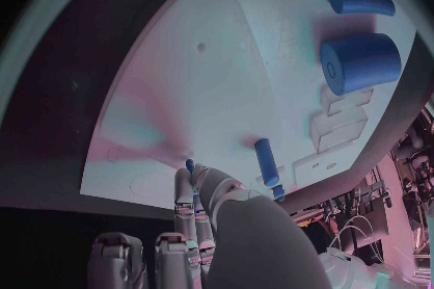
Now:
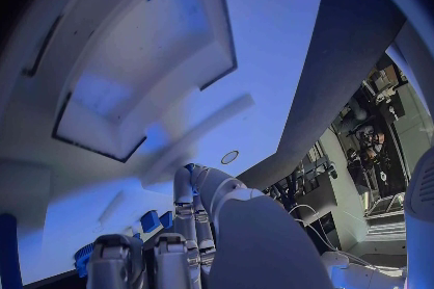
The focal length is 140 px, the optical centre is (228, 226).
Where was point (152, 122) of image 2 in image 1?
[330, 144]
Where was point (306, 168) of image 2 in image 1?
[362, 191]
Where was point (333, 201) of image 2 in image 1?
[385, 229]
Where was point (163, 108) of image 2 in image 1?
[334, 141]
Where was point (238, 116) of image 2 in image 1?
[344, 148]
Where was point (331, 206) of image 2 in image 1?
[383, 234]
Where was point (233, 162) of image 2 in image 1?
[329, 169]
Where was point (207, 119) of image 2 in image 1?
[334, 146]
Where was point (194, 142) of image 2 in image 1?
[326, 154]
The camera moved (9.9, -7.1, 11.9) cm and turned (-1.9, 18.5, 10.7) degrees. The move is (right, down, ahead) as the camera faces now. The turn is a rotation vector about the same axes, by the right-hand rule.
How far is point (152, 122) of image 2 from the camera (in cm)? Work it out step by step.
Same point in image 1: (330, 144)
Lens distortion: too large to triangulate
Depth by eye ≈ 5.3 cm
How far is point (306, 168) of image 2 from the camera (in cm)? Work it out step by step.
Same point in image 1: (362, 191)
Lens distortion: too large to triangulate
Depth by eye ≈ 126.0 cm
